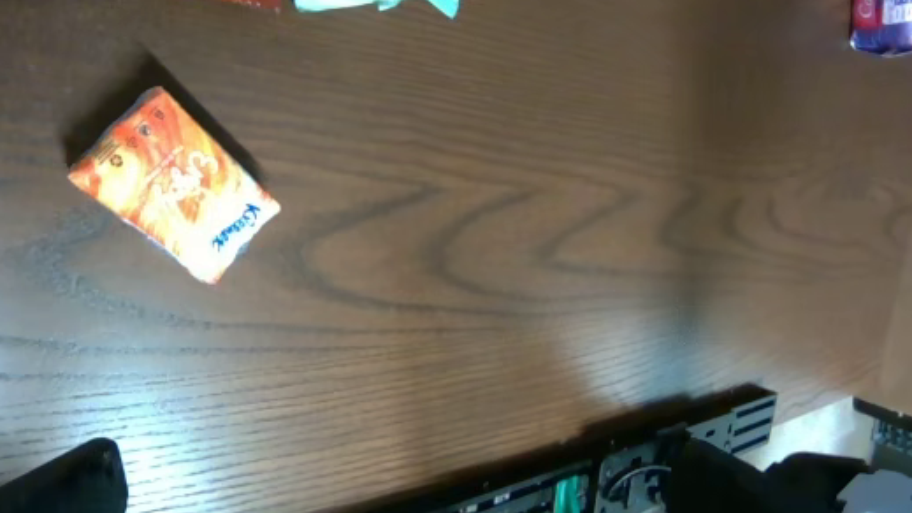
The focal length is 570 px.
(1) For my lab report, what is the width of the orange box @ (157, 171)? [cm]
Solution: around 4.8cm
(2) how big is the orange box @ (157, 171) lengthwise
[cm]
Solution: around 7.3cm
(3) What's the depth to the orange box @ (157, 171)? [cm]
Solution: around 23.3cm
